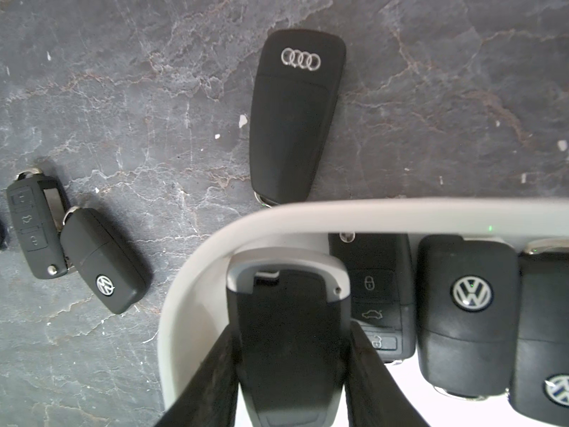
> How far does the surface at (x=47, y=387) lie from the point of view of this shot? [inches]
9
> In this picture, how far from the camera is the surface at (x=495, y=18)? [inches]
3
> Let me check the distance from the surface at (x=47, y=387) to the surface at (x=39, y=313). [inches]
3
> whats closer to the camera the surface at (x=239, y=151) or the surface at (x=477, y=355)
surface at (x=477, y=355)
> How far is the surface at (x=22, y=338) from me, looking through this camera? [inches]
9
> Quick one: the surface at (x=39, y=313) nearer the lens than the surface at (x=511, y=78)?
nope
